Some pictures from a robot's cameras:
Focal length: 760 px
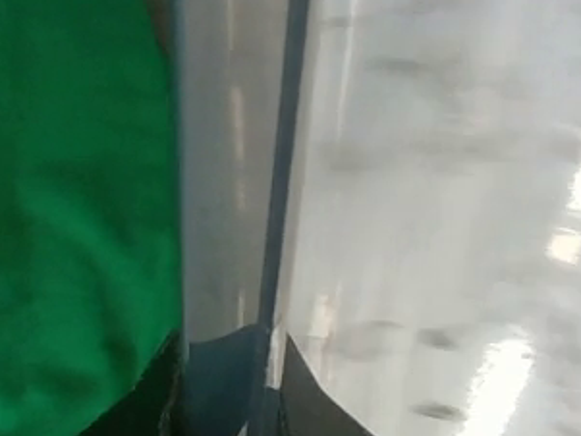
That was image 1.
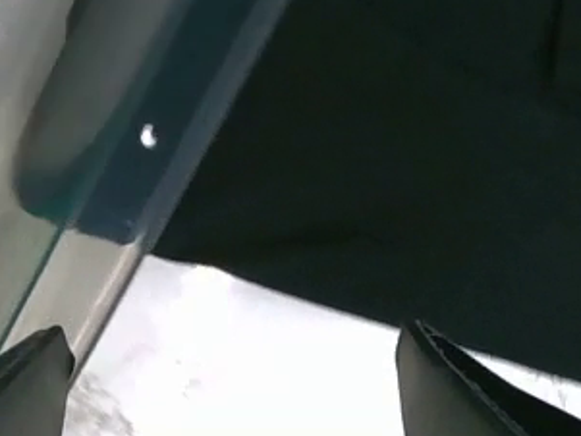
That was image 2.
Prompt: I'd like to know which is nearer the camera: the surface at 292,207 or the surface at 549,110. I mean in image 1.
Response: surface at 549,110

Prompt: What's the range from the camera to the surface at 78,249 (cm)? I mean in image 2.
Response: 22.8

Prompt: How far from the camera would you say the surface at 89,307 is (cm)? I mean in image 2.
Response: 23.4

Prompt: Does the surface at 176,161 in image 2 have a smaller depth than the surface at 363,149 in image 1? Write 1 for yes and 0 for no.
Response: 0

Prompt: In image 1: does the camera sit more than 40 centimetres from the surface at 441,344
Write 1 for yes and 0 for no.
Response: 0

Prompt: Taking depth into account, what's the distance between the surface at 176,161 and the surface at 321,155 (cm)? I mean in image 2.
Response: 4.5

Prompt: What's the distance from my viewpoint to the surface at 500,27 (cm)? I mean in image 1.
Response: 14.7

